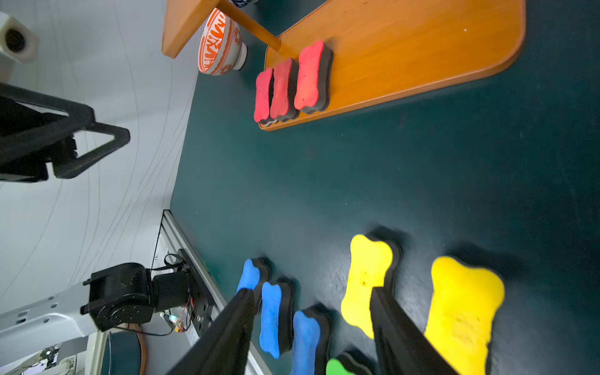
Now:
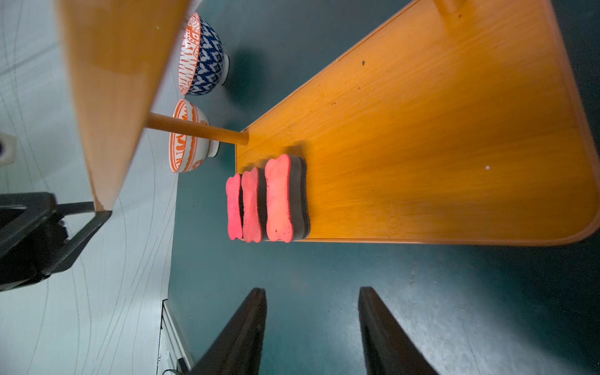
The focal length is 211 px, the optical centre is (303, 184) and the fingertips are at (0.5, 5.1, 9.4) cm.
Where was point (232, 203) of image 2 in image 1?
[262, 92]
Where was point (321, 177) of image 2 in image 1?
[345, 61]
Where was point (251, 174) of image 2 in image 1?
[285, 63]
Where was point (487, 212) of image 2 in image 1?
[458, 59]
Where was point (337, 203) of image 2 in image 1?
[355, 78]
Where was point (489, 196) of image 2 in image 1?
[461, 49]
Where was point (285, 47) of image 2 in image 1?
out of view
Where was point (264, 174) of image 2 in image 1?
[298, 60]
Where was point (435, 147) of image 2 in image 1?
[434, 23]
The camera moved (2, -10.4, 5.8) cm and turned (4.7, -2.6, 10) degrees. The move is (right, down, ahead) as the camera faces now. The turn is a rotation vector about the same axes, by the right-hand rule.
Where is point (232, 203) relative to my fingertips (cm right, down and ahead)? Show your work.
Same point in image 1: (262, 92)
Lens distortion: small, but non-square pixels can throw off triangulation
Depth ≈ 24.1 cm
Right of the camera = (x - centre x) × depth / focal length = (232 - 303) × 24.1 / 211 = -8.1 cm
Down from the camera = (y - centre y) × depth / focal length = (203 - 184) × 24.1 / 211 = 2.2 cm
Offset = (right, down, depth) - fingertips = (-8.1, 2.2, 24.1) - (0.5, 5.1, 9.4) = (-8.6, -2.9, 14.7) cm
Between the fingers? no
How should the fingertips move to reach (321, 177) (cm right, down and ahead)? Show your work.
Same point in image 1: (345, 61)
Lens distortion: small, but non-square pixels can throw off triangulation
Depth ≈ 17.5 cm
Right of the camera = (x - centre x) × depth / focal length = (321 - 303) × 17.5 / 211 = 1.5 cm
Down from the camera = (y - centre y) × depth / focal length = (177 - 184) × 17.5 / 211 = -0.6 cm
Offset = (right, down, depth) - fingertips = (1.5, -0.6, 17.5) - (0.5, 5.1, 9.4) = (1.0, -5.7, 8.1) cm
Between the fingers? no
